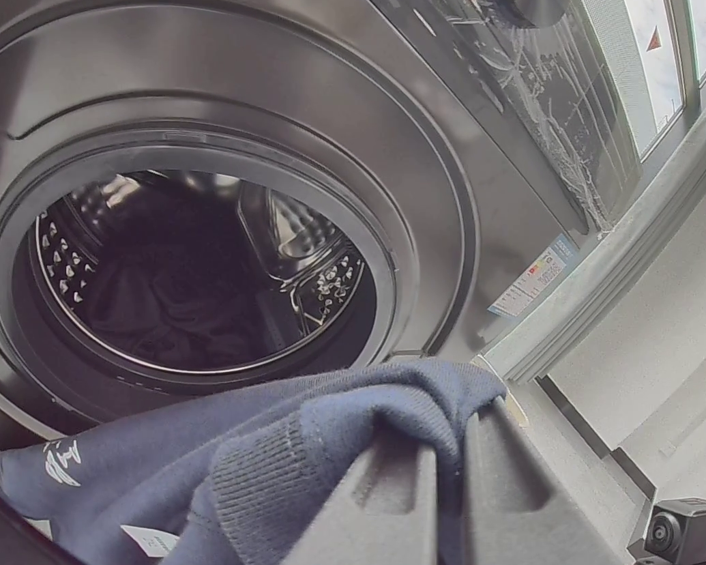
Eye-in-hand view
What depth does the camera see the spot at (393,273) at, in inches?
Somewhere near 10.9 inches.

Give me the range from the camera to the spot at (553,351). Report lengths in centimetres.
Looks like 196.3 centimetres.

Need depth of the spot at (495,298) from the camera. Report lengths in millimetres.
Depth: 340 millimetres.

